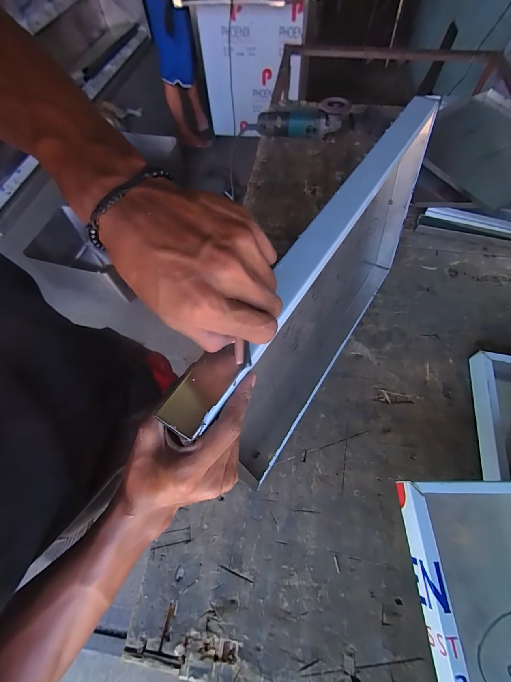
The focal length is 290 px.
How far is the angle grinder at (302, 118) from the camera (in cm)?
93.2
